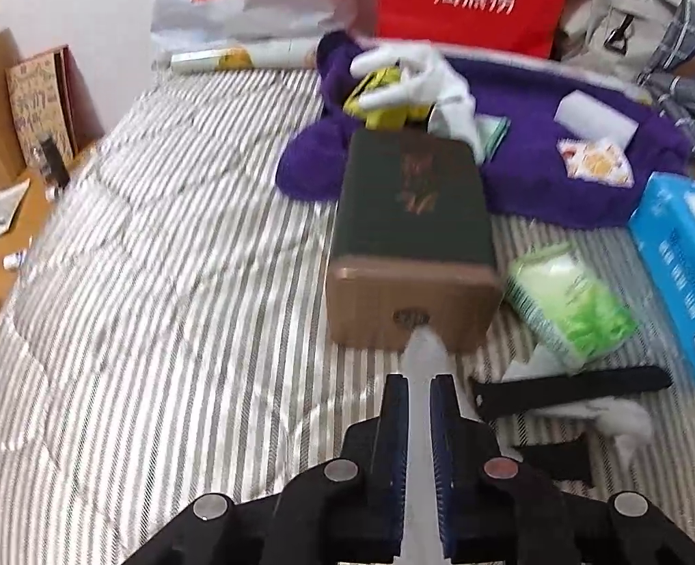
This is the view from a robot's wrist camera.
Q1. depth of the point at (290, 502)
Roughly is fine.
A1. Approximately 0.07 meters.

Q2. Estimate the distance from the camera to the dark green box at pixel (410, 216). Roughly is fine. Don't guess: give 'skip' if it isn't shown.
A2. It's about 0.20 meters away.

Q3. I'm trying to figure out if the point at (311, 507) or the green wipes pack at pixel (567, 305) is closer to the camera. Which? Don't guess: give 'skip' if it isn't shown.
A3. That would be the point at (311, 507).

Q4. Distance between the striped table cover at pixel (150, 284) and the point at (657, 19) please
Roughly is fine. Don't guess: give 'skip' if it isn't shown.
A4. It comes to 0.63 meters.

Q5. Please report the distance between the lens and the point at (680, 208). Roughly is fine.
A5. Its depth is about 0.22 meters.

Q6. Locate the purple towel and estimate the distance from the camera (m). Don't guess: give 'skip' if it isn't shown.
A6. (532, 147), 0.34 meters

